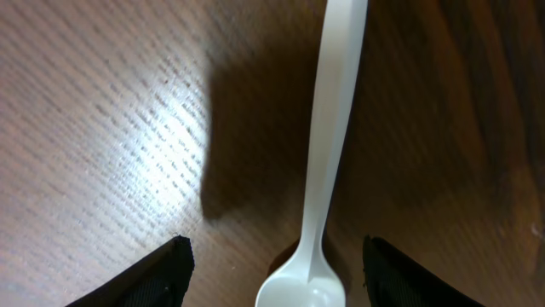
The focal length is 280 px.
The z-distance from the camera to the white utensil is 11.3 cm.
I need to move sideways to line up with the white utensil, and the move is 1.3 cm right.
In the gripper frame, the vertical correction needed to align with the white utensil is 2.6 cm down.
